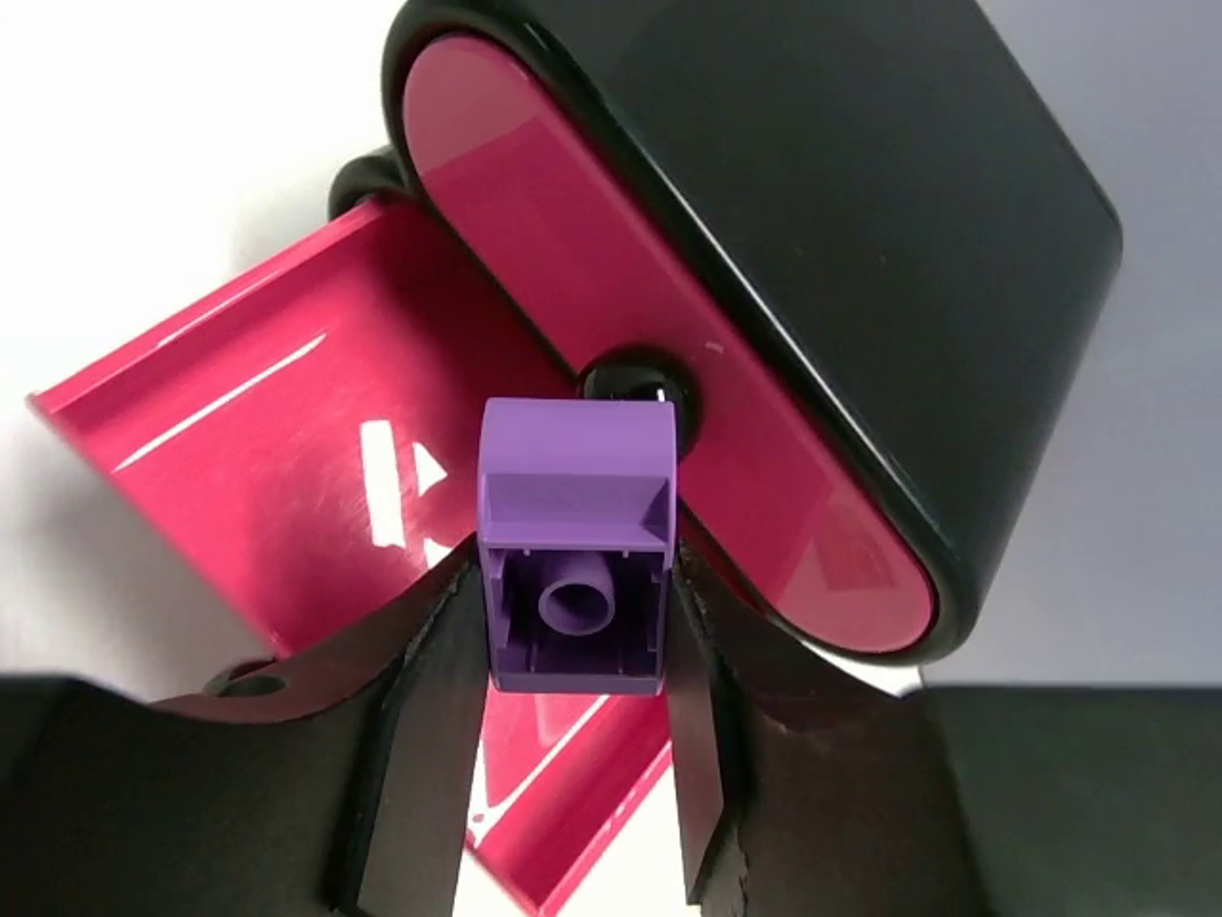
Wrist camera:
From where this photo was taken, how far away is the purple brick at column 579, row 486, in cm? 11.9
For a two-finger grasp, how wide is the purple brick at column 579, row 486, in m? 0.031
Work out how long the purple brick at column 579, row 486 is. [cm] 5.3
